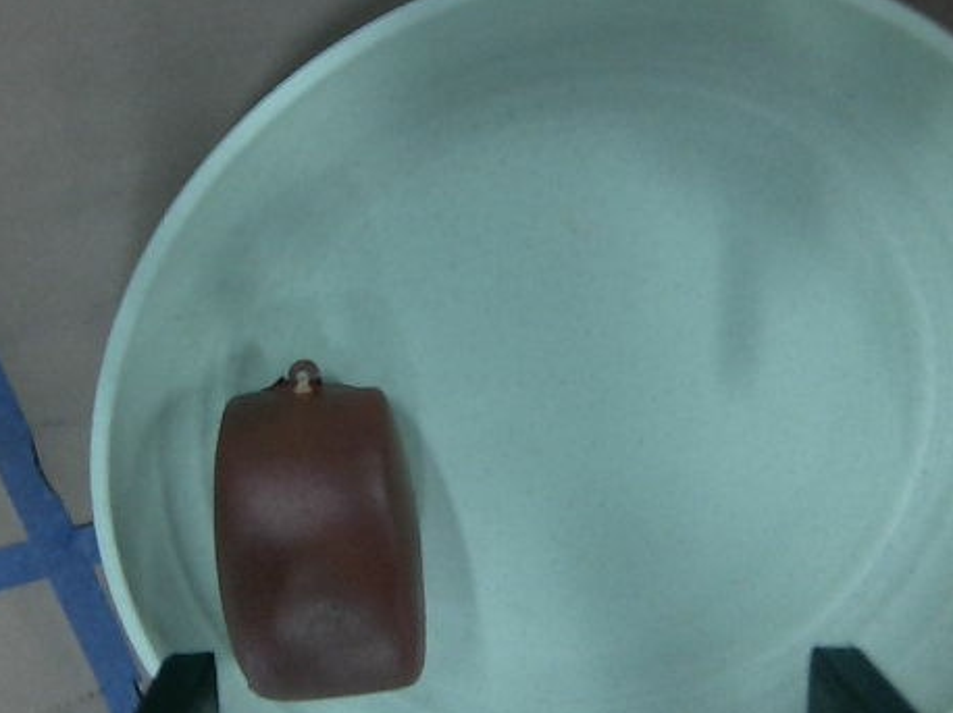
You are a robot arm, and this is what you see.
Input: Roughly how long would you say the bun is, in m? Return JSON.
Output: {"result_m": 0.057}
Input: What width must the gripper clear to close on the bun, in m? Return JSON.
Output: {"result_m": 0.036}
